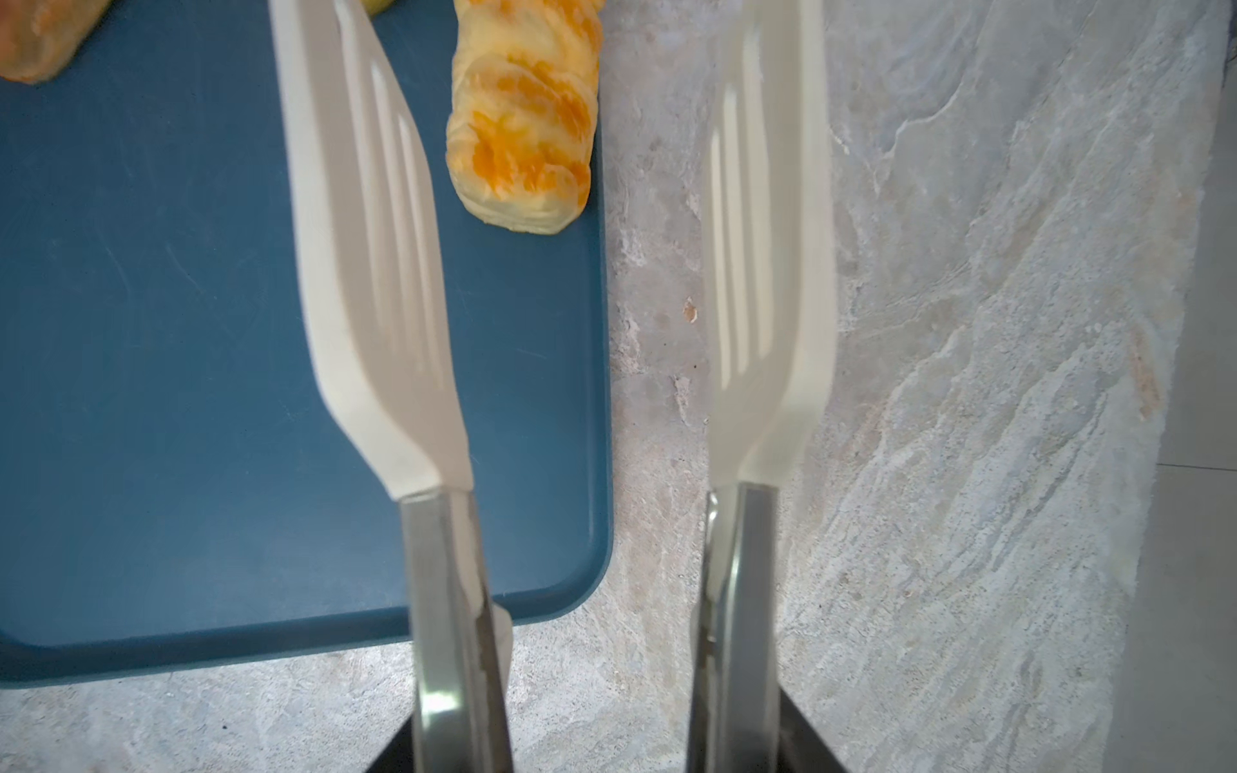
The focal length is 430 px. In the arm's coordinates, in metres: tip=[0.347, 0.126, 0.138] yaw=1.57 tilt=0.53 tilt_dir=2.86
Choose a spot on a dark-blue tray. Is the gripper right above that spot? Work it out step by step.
Dark-blue tray: pixel (200, 522)
Going straight down, the gripper lands at: (551, 537)
Error right in the image ≈ -0.148 m
Error up in the image ≈ 0.013 m
Image right, in the arm's axes = (cos(yaw), sin(yaw)) = (cos(1.57), sin(1.57)) = (0.001, 1.000)
Image up, in the arm's axes = (-sin(yaw), cos(yaw)) = (-1.000, 0.001)
Move = error right × image right + error up × image up = -0.148 × (0.001, 1.000) + 0.013 × (-1.000, 0.001) = (-0.013, -0.148) m
Target = tip + move = (0.347, 0.126) + (-0.013, -0.148) = (0.334, -0.022) m
Distance to move = √((-0.013)² + (-0.148)²) = 0.149 m
Lined up (within 0.02 m)? 0.149 ≥ 0.02, so no
